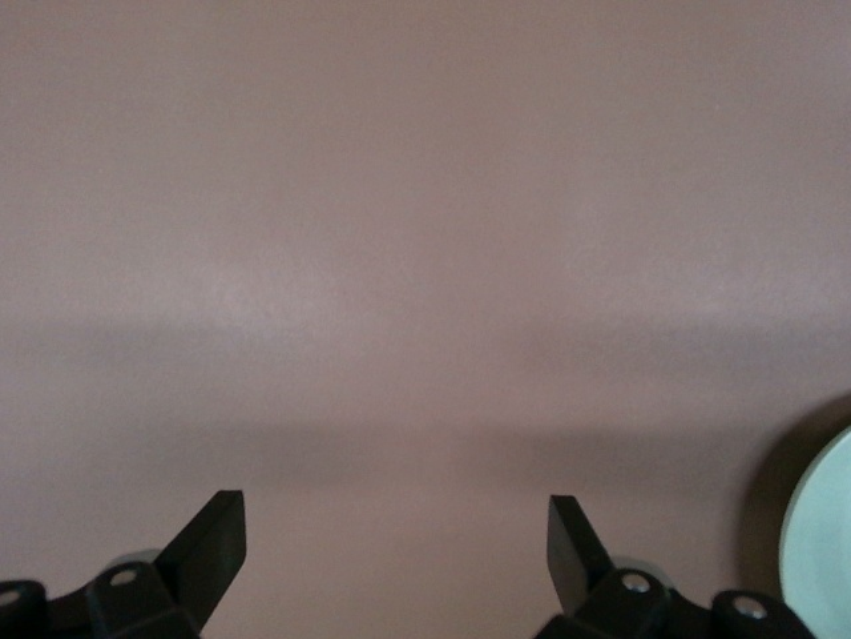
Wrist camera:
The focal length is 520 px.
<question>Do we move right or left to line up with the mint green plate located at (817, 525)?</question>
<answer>Right.</answer>
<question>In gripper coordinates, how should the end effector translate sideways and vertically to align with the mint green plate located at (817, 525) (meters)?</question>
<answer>0.232 m to the right, 0.063 m down.</answer>
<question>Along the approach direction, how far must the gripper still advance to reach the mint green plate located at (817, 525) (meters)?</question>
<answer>0.124 m.</answer>
